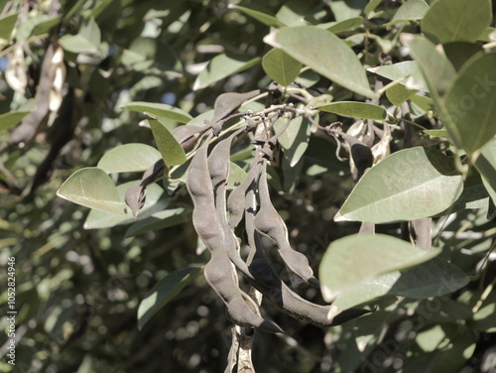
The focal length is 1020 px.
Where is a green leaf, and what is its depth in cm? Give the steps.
Location: (407, 284)
Opposite edges: (332, 303), (463, 273)
Size in the image = √((463 − 332)² + (303 − 273)²) = 134 px
Actual size ≈ 8.4 cm
Depth = focal length × actual size ÷ size in the image = 1020 × 8.4 ÷ 134 = 63.9 cm
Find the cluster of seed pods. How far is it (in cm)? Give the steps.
Location: (256, 224)
Opposite edges: (202, 143), (317, 325)
Size in the image = √((317 − 202)² + (325 − 143)²) = 215 px
Actual size ≈ 14.0 cm
Depth = focal length × actual size ÷ size in the image = 1020 × 14.0 ÷ 215 = 66.4 cm
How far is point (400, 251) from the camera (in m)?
0.544
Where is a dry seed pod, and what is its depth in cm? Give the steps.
Location: (218, 246)
Opposite edges: (192, 159), (246, 325)
Size in the image = √((246 − 192)² + (325 − 159)²) = 175 px
Actual size ≈ 11.3 cm
Depth = focal length × actual size ÷ size in the image = 1020 × 11.3 ÷ 175 = 65.9 cm
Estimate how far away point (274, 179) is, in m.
0.866
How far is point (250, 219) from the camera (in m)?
0.671
